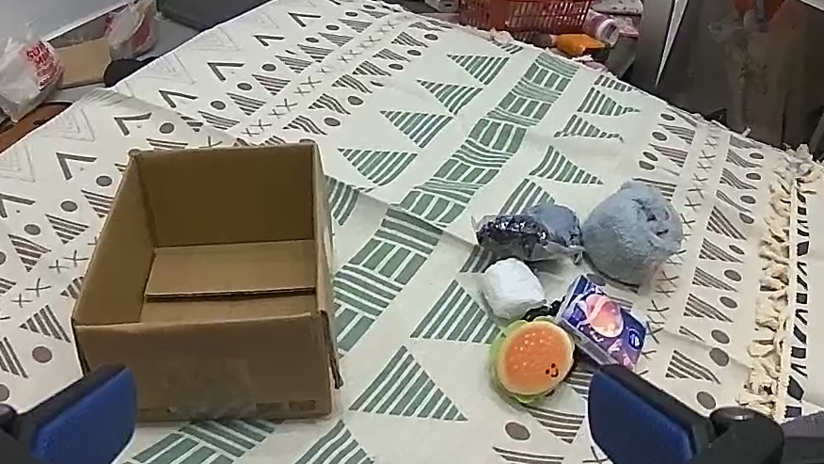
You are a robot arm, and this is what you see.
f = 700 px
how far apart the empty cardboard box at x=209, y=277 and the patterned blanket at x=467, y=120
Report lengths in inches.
It's about 13.5 in.
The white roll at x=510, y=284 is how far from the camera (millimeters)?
Around 518 mm.
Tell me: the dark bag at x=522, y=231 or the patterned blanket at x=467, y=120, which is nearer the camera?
That's the dark bag.
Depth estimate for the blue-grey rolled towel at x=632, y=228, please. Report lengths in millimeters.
Somewhere near 538 mm.
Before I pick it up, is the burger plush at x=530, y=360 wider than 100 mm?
no
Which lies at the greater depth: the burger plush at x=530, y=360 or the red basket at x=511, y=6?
The red basket, by depth.
